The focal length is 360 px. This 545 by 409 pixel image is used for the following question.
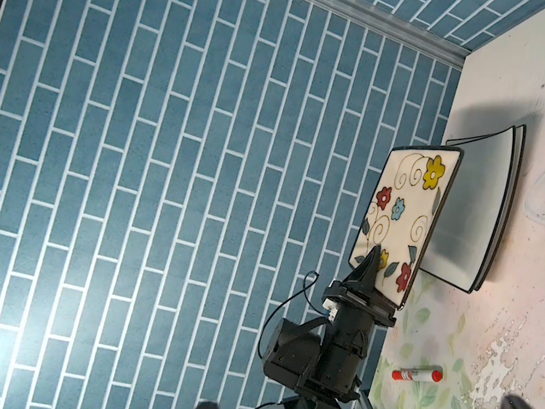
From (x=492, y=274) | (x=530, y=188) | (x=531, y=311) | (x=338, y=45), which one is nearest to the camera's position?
(x=531, y=311)

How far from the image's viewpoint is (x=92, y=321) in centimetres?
77.8

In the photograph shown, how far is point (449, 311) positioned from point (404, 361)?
6.33 inches

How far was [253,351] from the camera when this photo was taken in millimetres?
785

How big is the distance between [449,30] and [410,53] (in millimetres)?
89

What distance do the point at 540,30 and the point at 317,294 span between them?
60.3 centimetres

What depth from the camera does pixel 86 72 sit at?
2.469ft

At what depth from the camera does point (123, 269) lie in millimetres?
772

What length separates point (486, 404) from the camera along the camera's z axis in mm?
392

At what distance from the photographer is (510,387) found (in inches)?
14.16

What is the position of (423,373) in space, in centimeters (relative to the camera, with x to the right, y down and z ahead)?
(23.7, 25.0, 52.7)

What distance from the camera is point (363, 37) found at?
0.746 m

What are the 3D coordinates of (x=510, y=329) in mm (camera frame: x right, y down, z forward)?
(284, 141, 381)

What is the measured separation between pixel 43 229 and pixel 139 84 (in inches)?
11.81

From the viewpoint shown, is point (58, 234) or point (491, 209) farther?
point (58, 234)

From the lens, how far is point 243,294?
2.548 feet

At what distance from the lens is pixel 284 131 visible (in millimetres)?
757

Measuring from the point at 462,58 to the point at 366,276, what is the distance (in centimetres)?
53.0

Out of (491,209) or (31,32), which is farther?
(31,32)

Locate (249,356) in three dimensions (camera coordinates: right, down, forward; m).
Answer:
(-0.039, 0.299, 0.785)

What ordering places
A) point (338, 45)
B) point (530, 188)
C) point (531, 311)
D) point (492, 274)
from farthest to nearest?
point (338, 45)
point (492, 274)
point (530, 188)
point (531, 311)

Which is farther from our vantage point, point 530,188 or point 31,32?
point 31,32

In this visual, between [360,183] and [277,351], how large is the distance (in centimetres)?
41.2
